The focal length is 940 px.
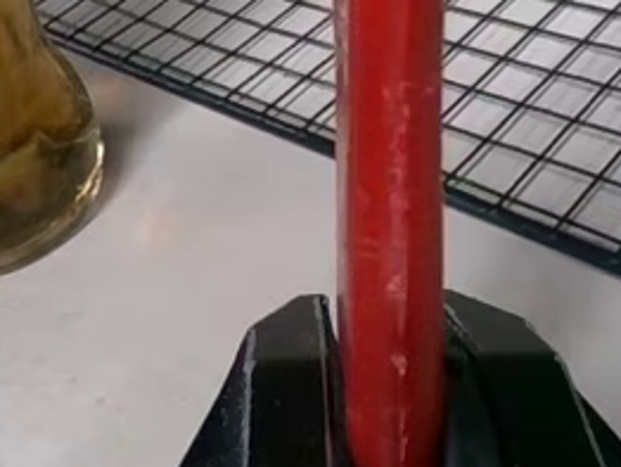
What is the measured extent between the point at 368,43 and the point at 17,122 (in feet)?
0.49

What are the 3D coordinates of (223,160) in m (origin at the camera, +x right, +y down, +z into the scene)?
(-0.020, -0.017, 0.214)

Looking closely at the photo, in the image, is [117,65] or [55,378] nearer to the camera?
[55,378]

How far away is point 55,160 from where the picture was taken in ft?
0.67

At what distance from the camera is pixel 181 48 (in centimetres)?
24.5

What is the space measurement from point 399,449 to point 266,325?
0.071 ft

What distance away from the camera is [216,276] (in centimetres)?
19.0

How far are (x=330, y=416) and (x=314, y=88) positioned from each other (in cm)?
15.9

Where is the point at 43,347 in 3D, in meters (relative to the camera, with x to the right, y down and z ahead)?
(-0.054, 0.023, 0.189)

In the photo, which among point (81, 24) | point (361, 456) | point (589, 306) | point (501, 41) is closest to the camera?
point (361, 456)

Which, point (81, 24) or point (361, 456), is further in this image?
point (81, 24)

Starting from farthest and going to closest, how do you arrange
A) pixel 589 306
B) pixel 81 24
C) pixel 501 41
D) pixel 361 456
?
pixel 81 24 > pixel 501 41 > pixel 589 306 > pixel 361 456

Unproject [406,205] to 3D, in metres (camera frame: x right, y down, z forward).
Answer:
(0.006, -0.002, 0.063)

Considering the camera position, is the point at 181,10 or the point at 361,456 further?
the point at 181,10

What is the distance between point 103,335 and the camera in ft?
0.61

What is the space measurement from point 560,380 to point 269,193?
13.2 cm

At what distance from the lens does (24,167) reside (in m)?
0.20

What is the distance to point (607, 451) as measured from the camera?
69mm

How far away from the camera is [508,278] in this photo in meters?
0.17

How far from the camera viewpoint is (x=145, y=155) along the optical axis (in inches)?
8.74

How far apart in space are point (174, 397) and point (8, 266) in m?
0.06

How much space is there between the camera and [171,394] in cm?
17.2
